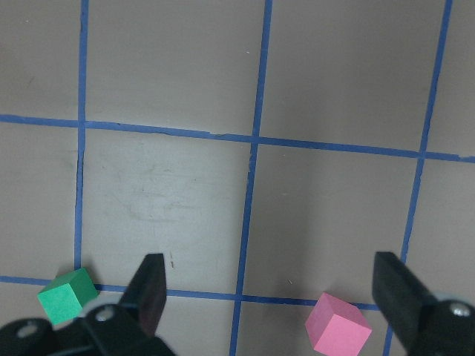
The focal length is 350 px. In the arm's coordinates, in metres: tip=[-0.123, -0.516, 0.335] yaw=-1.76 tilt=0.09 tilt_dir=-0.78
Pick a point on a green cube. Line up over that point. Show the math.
Green cube: at (63, 298)
Where the gripper would land: (245, 173)
Error right in the picture ≈ -0.244 m
Error up in the picture ≈ -0.156 m
Picture right, in the arm's axes = (cos(yaw), sin(yaw)) = (cos(-1.76), sin(-1.76)) = (-0.188, -0.982)
Picture up, in the arm's axes = (-sin(yaw), cos(yaw)) = (0.982, -0.188)
Move = error right · picture right + error up · picture up = -0.244 · (-0.188, -0.982) + (-0.156) · (0.982, -0.188) = (-0.107, 0.269) m
New position = tip + move = (-0.123, -0.516) + (-0.107, 0.269) = (-0.230, -0.247) m
Distance to move = √((-0.107)² + 0.269²) = 0.289 m
Lined up before moving (within 0.02 m)? 0.289 ≥ 0.02, so no
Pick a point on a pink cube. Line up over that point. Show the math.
Pink cube: at (338, 330)
Where the gripper would land: (245, 173)
Error right in the picture ≈ 0.121 m
Error up in the picture ≈ -0.212 m
Picture right, in the arm's axes = (cos(yaw), sin(yaw)) = (cos(-1.76), sin(-1.76)) = (-0.188, -0.982)
Picture up, in the arm's axes = (-sin(yaw), cos(yaw)) = (0.982, -0.188)
Move = error right · picture right + error up · picture up = 0.121 · (-0.188, -0.982) + (-0.212) · (0.982, -0.188) = (-0.231, -0.079) m
New position = tip + move = (-0.123, -0.516) + (-0.231, -0.079) = (-0.354, -0.595) m
Distance to move = √((-0.231)² + (-0.079)²) = 0.244 m
Lined up before moving (within 0.02 m)? 0.244 ≥ 0.02, so no
